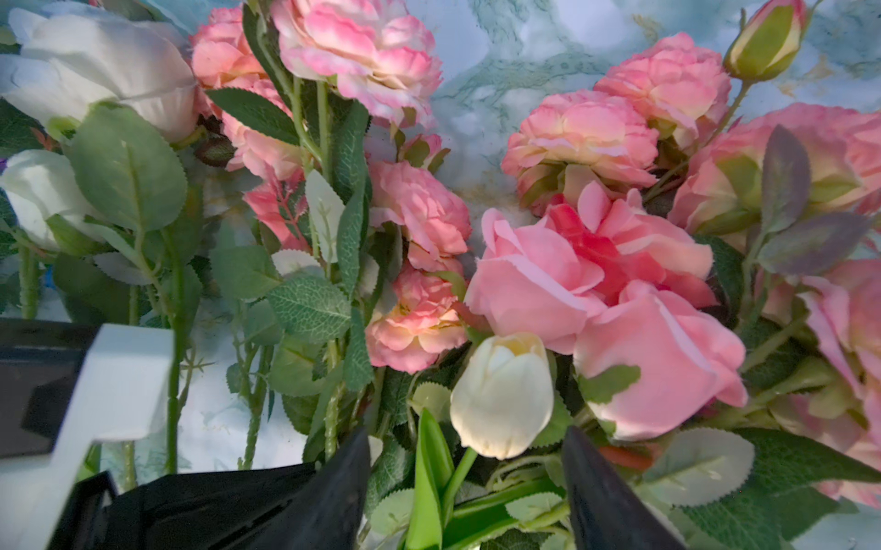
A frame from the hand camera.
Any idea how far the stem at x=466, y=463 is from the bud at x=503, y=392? 4.9 centimetres.
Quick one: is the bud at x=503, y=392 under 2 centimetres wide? No.
